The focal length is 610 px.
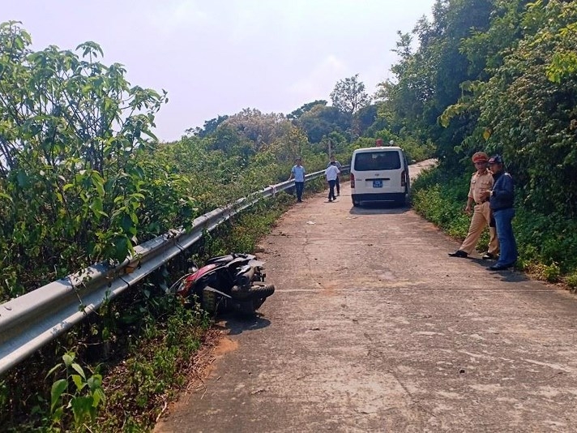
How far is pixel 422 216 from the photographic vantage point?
14824mm

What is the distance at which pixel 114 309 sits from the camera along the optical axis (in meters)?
5.15

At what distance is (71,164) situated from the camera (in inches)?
187

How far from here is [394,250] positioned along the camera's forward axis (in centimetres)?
979

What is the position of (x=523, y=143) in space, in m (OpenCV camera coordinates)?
(3.81, -1.18, 9.78)

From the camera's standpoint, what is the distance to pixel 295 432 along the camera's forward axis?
3.56 metres

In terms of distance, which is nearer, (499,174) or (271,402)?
(271,402)

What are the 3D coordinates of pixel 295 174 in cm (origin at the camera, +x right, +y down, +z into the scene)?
(23, -137, 1981)

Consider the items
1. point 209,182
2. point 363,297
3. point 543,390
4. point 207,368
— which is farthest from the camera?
point 209,182

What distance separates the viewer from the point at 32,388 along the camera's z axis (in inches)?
149

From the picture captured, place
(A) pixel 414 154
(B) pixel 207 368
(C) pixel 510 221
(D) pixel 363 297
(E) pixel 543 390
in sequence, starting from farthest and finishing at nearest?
(A) pixel 414 154, (C) pixel 510 221, (D) pixel 363 297, (B) pixel 207 368, (E) pixel 543 390

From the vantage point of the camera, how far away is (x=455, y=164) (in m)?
19.7

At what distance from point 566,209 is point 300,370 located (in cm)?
674

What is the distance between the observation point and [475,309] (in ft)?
20.0

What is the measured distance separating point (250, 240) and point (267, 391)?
5617 millimetres

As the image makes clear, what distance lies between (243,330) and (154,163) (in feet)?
6.07

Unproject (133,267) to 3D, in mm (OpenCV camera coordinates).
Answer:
(-1293, 422, 5072)

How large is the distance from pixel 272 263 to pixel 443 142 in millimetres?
12298

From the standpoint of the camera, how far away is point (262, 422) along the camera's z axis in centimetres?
373

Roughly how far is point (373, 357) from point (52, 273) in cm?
257

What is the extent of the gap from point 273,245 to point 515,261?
13.4 ft

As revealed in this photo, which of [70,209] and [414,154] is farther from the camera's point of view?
[414,154]
